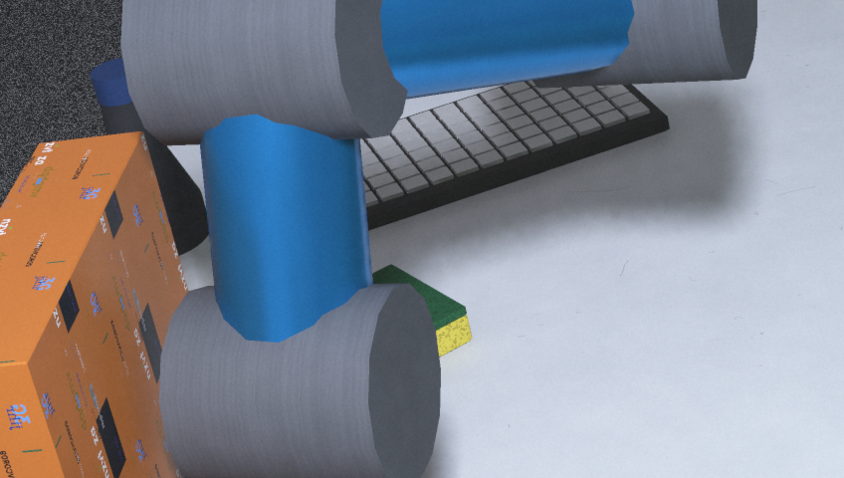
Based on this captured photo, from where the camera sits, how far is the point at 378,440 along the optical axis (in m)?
1.030

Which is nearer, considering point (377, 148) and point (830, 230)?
point (830, 230)

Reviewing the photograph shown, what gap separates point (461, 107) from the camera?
1731 mm

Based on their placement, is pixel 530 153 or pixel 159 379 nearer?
pixel 159 379

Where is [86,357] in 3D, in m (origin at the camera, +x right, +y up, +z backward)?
(-0.146, -0.051, -1.005)

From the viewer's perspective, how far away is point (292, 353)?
103.6 centimetres

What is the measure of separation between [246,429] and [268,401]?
1.9cm

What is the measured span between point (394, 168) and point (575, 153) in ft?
0.428

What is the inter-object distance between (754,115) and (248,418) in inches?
28.26

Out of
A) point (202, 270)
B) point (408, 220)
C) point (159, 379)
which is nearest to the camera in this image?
point (159, 379)

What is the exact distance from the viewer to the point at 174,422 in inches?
41.57

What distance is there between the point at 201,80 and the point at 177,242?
1.268 ft

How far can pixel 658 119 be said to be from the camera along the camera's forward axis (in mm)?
1660

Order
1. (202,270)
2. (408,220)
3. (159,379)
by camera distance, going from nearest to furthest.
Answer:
(159,379) < (202,270) < (408,220)

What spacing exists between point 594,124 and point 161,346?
0.622 meters

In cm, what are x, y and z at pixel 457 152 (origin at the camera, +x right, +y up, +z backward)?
(2.5, 6.2, -166.5)

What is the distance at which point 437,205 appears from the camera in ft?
5.355

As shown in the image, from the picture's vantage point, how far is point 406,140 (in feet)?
5.580

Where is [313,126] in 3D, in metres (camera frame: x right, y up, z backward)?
(-0.048, 0.050, -1.024)

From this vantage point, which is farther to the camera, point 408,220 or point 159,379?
point 408,220

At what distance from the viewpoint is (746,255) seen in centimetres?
149.5

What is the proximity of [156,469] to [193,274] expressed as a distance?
13.35 inches

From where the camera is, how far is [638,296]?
147.7 centimetres
